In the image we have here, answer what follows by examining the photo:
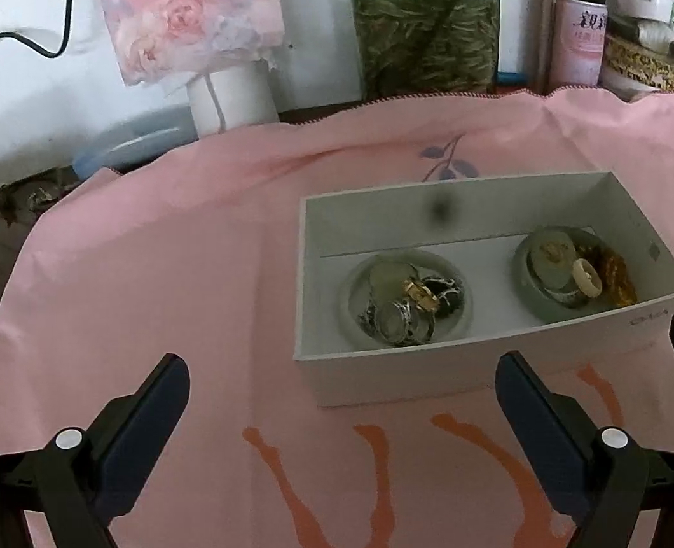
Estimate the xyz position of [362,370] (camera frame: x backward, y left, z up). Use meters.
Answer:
(-0.144, -0.009, -0.037)

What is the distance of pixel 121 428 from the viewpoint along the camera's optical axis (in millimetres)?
73

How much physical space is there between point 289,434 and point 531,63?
1.318ft

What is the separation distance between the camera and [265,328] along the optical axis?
7.94 inches

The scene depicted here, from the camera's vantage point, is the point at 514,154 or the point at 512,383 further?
the point at 514,154

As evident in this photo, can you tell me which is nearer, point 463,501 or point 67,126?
point 463,501

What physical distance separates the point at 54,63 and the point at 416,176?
40.2 cm

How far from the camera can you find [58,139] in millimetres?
370

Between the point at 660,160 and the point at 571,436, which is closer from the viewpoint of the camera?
the point at 571,436

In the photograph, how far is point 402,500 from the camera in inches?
5.54

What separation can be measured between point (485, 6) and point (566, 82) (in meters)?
0.128

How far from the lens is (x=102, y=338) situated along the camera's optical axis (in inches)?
8.19

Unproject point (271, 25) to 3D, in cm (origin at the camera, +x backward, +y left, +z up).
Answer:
(-21.8, 4.4, 16.3)

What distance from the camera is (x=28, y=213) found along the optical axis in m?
0.350

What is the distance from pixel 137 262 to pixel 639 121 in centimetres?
44.6

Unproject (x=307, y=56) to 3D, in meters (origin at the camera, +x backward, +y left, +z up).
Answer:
(-0.332, 0.029, 0.207)

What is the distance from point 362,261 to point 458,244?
0.189 feet

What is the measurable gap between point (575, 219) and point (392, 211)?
0.386ft

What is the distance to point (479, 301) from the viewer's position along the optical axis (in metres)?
0.196

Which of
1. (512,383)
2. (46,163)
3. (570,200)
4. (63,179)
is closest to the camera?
(512,383)

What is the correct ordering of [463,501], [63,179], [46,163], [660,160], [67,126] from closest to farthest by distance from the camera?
[463,501] < [660,160] < [63,179] < [67,126] < [46,163]

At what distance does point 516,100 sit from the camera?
27.7cm

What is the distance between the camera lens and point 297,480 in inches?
5.96
